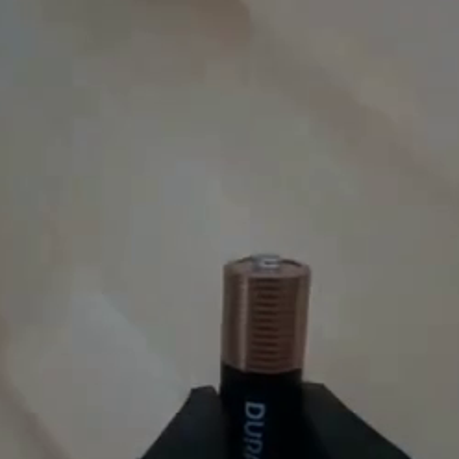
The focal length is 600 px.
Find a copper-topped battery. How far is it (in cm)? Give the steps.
Position in the image: (267, 280)
Edges: (223, 312), (306, 316)
Size in pixels = √((306 − 223)² + (316 − 312)²) = 83 px
True size ≈ 1.3 cm
Distance = focal length × true size ÷ size in pixels = 600 × 1.3 ÷ 83 = 9.4 cm
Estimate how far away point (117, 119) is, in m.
0.190
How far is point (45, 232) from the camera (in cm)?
19.2
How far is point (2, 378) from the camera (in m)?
0.190
